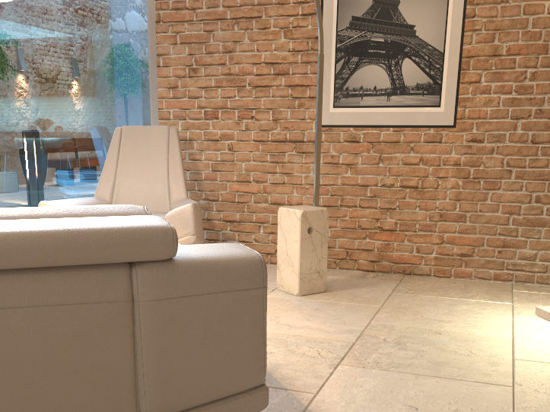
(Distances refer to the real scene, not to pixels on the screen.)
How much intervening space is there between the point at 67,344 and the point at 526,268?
11.6 ft

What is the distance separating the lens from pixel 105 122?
5391mm

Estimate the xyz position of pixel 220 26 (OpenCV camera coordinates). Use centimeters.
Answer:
(-38, -123, 490)

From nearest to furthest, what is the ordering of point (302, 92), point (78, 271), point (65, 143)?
1. point (78, 271)
2. point (302, 92)
3. point (65, 143)

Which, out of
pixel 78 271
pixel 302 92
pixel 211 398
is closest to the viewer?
pixel 78 271

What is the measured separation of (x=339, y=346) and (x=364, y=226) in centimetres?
178

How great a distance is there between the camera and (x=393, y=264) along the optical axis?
4.66 metres

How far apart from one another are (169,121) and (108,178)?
0.69 metres

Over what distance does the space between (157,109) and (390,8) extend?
5.98ft

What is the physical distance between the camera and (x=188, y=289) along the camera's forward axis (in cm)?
168

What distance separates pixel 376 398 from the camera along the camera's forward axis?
240 cm

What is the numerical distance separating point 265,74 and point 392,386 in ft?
9.33

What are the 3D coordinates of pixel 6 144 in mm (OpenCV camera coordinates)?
(-2283, -513, 5720)

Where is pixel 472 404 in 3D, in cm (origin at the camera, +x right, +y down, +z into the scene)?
(72, 72, 237)

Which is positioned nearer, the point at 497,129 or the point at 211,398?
the point at 211,398

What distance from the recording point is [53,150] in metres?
5.58

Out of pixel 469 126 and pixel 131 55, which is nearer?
pixel 469 126

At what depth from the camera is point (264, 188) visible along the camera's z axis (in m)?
4.91

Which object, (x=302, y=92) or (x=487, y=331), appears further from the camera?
(x=302, y=92)

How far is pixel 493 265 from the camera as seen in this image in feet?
14.6

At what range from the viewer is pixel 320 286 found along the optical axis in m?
4.06

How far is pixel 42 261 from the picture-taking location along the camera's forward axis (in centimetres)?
155

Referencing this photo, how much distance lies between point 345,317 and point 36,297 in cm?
221
